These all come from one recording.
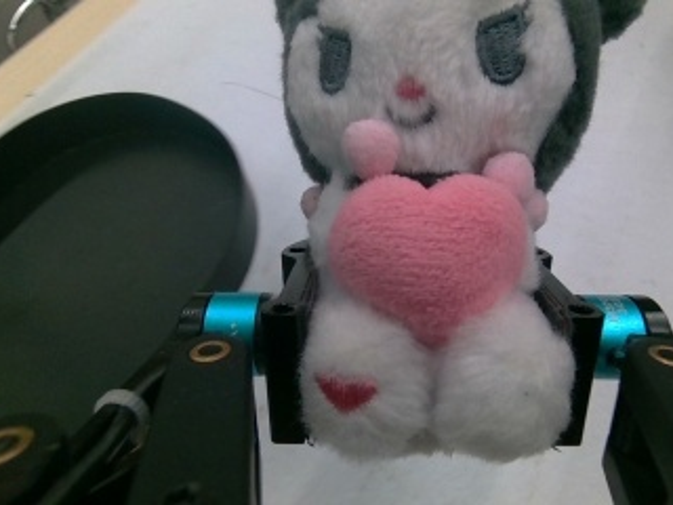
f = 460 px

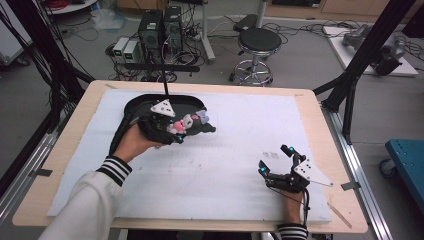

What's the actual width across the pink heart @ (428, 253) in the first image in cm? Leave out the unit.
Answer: 2.1
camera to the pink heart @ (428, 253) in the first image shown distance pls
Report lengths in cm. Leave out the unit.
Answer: 5.2
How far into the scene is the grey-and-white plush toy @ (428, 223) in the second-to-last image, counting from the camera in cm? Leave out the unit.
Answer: 5.3
